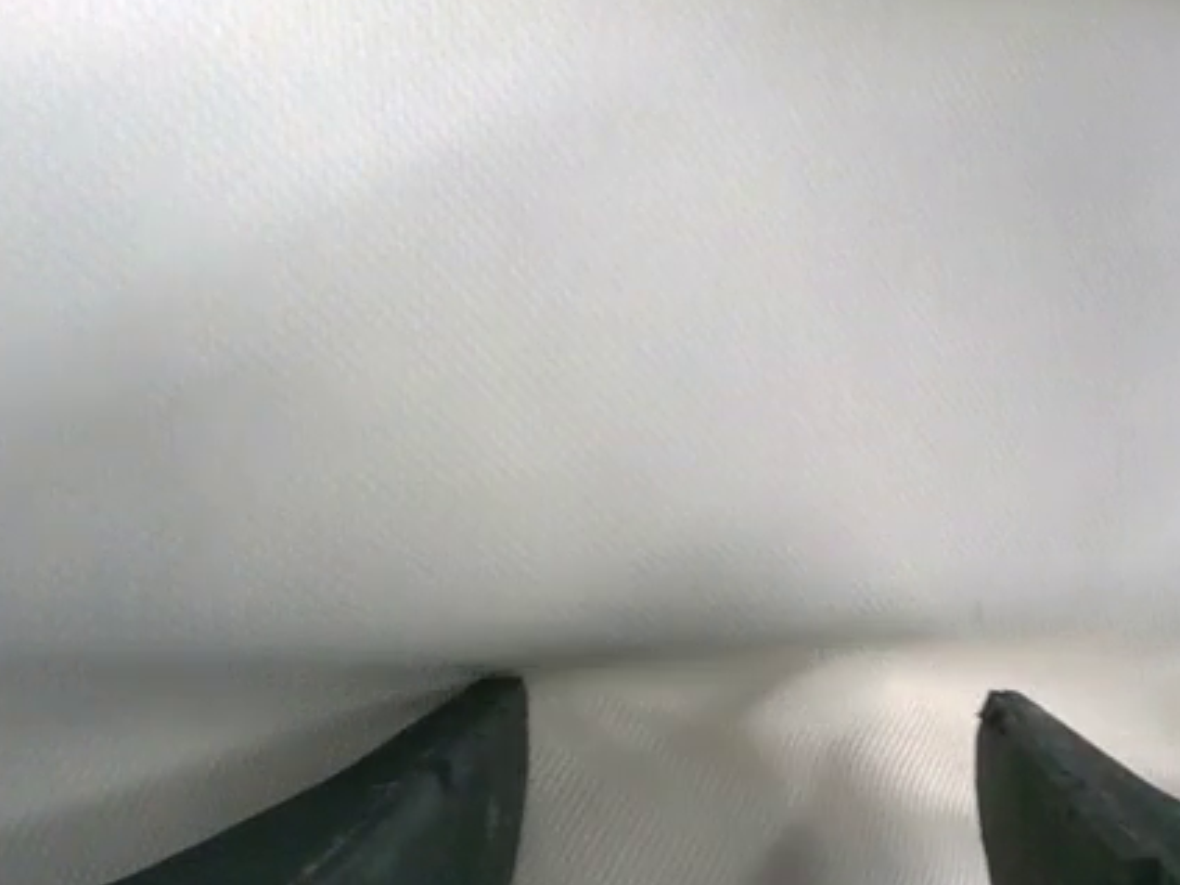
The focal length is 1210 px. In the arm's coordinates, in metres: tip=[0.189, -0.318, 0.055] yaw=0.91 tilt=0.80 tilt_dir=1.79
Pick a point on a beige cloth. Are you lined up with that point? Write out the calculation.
Beige cloth: at (329, 299)
Spot straight below the gripper: (725, 699)
Offset right in the picture ~ -0.045 m
Offset up in the picture ~ 0.051 m
Picture right, in the arm's axes = (cos(yaw), sin(yaw)) = (cos(0.91), sin(0.91)) = (0.614, 0.790)
Picture up, in the arm's axes = (-sin(yaw), cos(yaw)) = (-0.790, 0.614)
Move = offset right * picture right + offset up * picture up = -0.045 * (0.614, 0.790) + 0.051 * (-0.790, 0.614) = (-0.068, -0.004) m
Target = tip + move = (0.189, -0.318) + (-0.068, -0.004) = (0.121, -0.322) m
Length of the move = sqrt((-0.068)**2 + (-0.004)**2) = 0.068 m
Lined up (within 0.02 m)? 0.068 >= 0.02, so no
